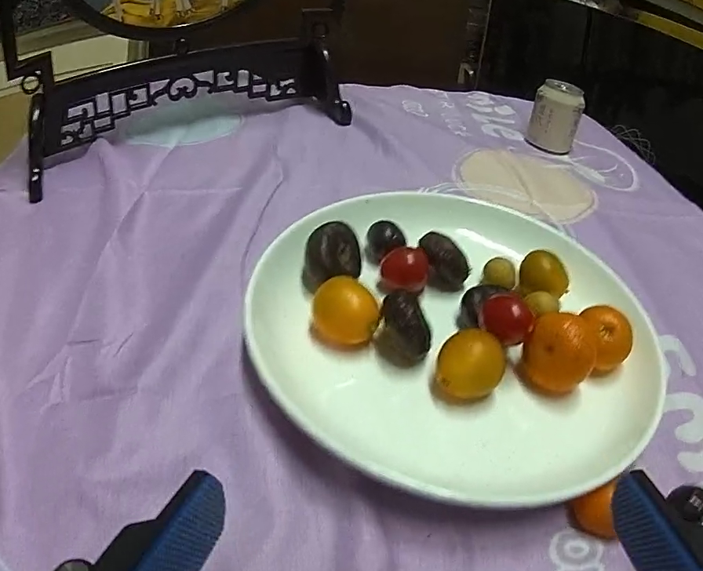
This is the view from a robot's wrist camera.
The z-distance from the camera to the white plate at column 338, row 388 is 256 mm.
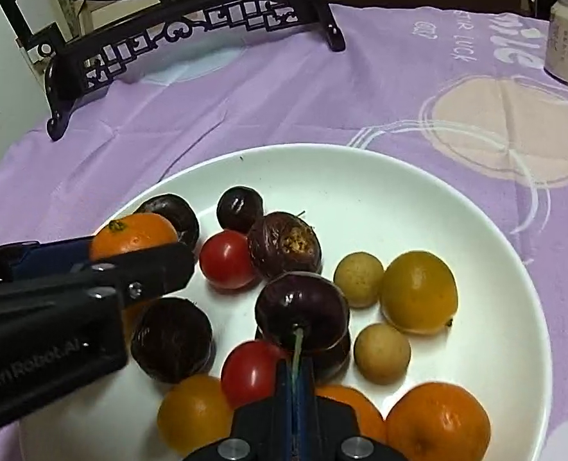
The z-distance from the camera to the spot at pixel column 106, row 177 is 336 mm.
